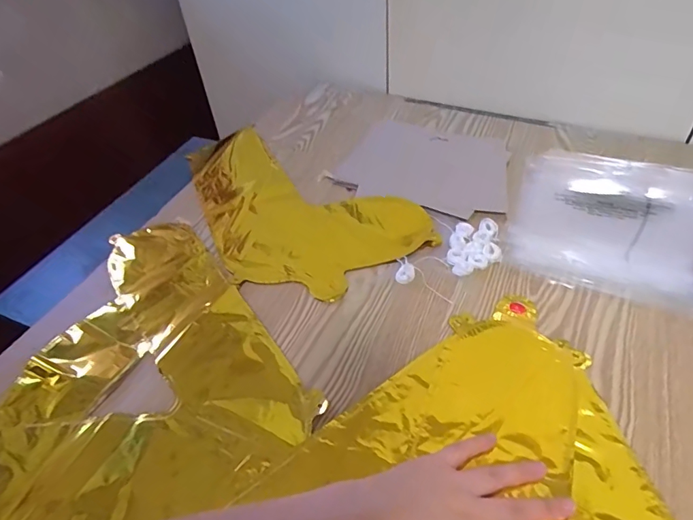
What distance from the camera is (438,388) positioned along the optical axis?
408 millimetres

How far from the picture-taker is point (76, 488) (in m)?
0.367

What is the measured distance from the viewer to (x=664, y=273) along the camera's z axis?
0.491m

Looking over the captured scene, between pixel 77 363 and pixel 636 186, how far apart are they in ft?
2.226

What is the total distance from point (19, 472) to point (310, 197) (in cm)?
41.9

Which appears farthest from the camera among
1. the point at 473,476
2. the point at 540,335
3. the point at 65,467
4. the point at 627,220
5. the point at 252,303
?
the point at 627,220

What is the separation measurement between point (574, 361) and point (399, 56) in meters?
0.578

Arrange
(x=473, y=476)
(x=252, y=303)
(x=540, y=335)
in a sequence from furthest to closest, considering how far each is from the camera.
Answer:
(x=252, y=303)
(x=540, y=335)
(x=473, y=476)

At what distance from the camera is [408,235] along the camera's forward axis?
554mm

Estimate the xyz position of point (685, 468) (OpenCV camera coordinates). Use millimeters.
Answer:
(262, 161, 354)

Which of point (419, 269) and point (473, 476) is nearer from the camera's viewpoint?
point (473, 476)

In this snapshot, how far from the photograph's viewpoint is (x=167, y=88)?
105.9cm

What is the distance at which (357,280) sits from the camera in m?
0.512

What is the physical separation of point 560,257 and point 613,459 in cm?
22.6

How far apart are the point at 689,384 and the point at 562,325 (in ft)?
0.361

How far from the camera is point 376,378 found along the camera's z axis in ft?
1.394

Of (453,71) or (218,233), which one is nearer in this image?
(218,233)

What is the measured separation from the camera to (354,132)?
73.7 cm

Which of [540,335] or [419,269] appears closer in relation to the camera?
[540,335]

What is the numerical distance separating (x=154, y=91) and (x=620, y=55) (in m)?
0.922

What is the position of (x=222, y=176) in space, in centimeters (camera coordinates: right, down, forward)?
(-18.2, -12.3, 67.5)

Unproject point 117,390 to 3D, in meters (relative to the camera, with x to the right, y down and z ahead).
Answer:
(-0.215, 0.122, 0.429)

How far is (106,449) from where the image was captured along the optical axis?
38.8 cm
